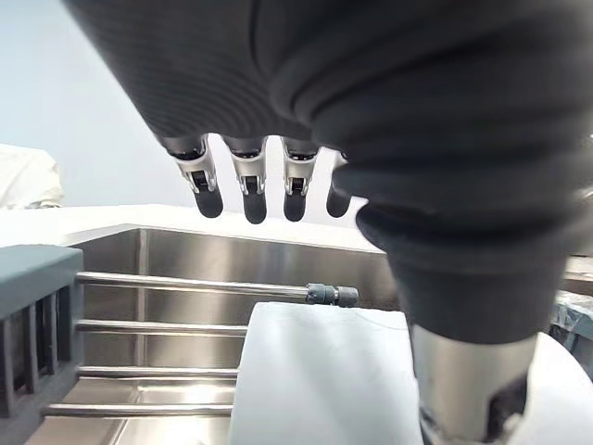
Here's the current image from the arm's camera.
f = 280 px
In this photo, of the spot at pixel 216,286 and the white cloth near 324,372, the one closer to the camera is the white cloth near 324,372.
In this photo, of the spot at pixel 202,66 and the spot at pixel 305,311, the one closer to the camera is the spot at pixel 202,66.
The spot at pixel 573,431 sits 9.9 cm from the camera.
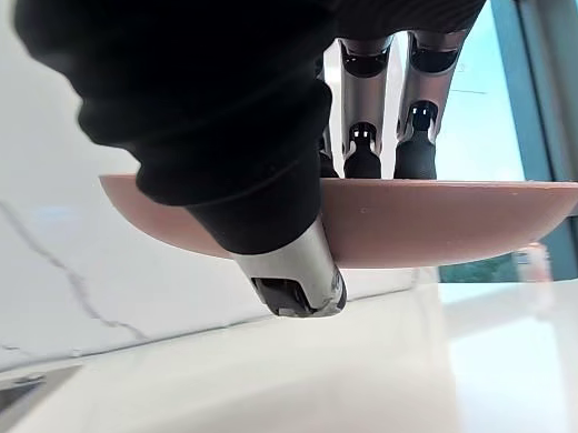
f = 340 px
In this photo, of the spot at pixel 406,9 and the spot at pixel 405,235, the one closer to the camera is the spot at pixel 406,9.
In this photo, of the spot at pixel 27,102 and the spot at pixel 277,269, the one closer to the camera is the spot at pixel 277,269.
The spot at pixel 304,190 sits 7.1 cm from the camera.
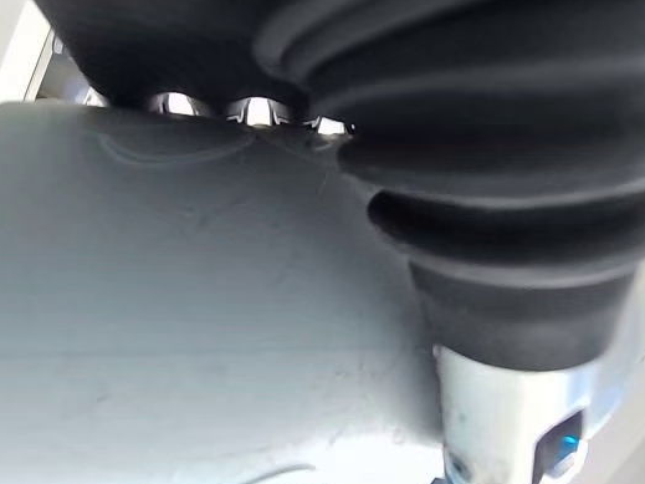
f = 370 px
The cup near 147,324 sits 7.0 cm from the camera.
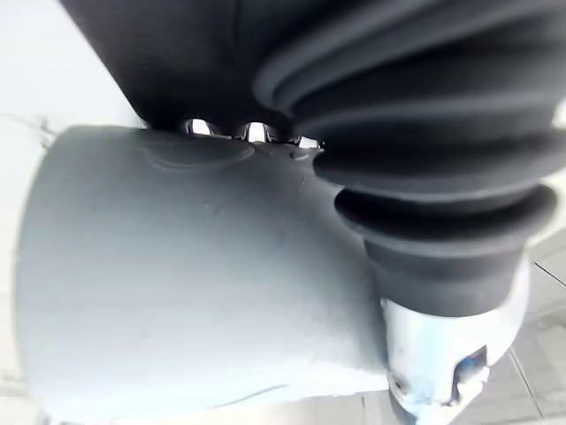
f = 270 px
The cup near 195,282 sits 7.1 cm from the camera.
